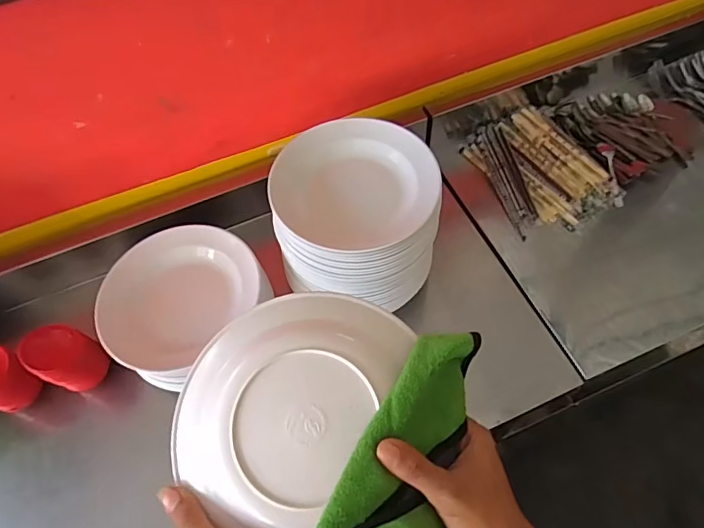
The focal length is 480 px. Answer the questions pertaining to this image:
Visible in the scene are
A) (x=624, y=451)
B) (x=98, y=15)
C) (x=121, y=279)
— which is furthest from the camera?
(x=624, y=451)

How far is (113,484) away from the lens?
65.9cm

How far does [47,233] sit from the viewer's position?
73.3cm

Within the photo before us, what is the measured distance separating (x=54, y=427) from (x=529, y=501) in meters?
1.19

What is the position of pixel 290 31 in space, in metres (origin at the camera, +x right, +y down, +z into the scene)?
(-0.082, -0.307, 0.634)

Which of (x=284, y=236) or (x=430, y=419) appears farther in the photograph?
(x=284, y=236)

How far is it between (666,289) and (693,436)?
2.874 ft

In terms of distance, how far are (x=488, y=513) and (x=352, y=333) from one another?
0.16 m

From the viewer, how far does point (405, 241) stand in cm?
61.1

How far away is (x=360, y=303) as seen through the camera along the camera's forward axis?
1.365 ft

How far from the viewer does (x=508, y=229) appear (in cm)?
81.3

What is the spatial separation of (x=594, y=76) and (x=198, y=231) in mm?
871

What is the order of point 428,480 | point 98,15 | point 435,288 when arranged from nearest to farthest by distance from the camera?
1. point 428,480
2. point 98,15
3. point 435,288

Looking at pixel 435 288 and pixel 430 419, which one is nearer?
pixel 430 419

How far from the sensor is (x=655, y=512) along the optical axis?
1310 millimetres

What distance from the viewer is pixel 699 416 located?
1.43 meters

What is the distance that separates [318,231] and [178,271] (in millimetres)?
210

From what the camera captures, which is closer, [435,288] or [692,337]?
[435,288]

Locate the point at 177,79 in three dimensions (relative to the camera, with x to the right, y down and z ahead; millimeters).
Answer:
(-231, -244, 632)

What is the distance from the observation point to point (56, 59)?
0.56 metres

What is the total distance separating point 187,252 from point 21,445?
14.38 inches

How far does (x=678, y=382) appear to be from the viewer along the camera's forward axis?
1.45 m

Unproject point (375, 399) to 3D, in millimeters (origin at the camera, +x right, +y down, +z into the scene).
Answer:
(17, 101, 361)
